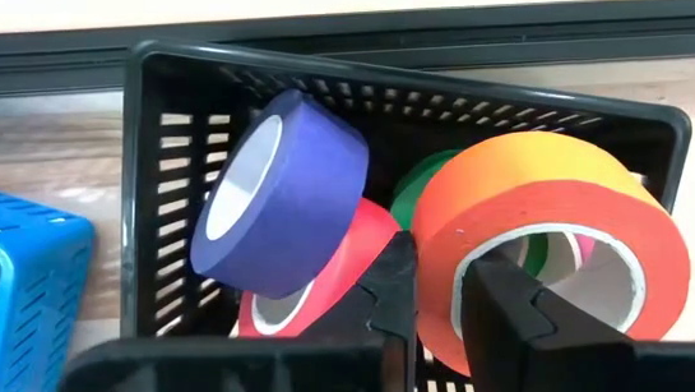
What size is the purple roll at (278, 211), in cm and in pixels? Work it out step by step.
Real size ≈ 5.6 cm
Endpoints: (238, 287), (331, 114)
Apparent size = √((331 - 238)² + (287 - 114)²) = 196 px
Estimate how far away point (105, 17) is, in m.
0.14
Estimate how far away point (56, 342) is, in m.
0.16
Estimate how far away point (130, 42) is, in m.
0.14
